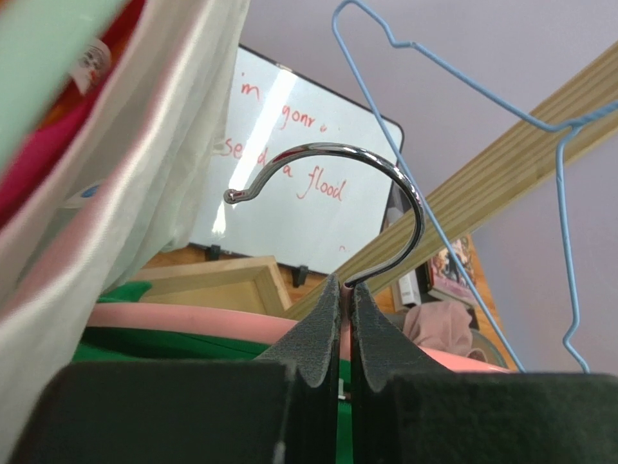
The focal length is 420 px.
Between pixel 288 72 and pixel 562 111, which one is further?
pixel 288 72

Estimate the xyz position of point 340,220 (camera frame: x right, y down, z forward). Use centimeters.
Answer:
(5.5, -2.0, 71.3)

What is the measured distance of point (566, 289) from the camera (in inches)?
34.20

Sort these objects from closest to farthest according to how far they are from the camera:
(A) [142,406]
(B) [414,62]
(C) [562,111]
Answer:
(A) [142,406], (C) [562,111], (B) [414,62]

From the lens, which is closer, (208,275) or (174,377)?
(174,377)

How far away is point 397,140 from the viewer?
75.7 cm

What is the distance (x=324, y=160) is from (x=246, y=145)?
0.133m

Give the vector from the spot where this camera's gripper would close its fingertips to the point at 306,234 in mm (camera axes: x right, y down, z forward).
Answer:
(-17, -17, 538)

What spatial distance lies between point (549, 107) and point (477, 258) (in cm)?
86.0

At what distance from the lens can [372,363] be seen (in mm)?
77

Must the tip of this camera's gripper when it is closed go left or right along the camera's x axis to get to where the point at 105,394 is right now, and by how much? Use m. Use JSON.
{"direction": "left", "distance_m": 0.030}

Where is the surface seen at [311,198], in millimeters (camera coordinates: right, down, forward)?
(7, -55, 687)

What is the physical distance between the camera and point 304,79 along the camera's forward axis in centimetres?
67.3

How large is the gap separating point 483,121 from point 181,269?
2.217 ft

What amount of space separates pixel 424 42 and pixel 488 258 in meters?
0.615

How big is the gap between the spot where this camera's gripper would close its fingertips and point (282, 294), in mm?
467

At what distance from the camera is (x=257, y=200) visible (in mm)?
646

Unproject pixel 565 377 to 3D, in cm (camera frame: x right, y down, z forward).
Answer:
(2.1, 1.2, 3.2)

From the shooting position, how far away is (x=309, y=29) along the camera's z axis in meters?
0.676

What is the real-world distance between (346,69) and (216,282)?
1.411 feet

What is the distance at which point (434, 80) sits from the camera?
0.767 m

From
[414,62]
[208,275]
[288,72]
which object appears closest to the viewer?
[208,275]

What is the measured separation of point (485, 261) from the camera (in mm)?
1084

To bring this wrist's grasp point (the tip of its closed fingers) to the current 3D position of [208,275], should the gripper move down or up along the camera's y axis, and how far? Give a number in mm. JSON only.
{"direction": "down", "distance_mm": 38}

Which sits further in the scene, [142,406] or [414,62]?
[414,62]

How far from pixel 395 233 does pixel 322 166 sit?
1.038 feet

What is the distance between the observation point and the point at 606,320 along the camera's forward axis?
2.562 ft
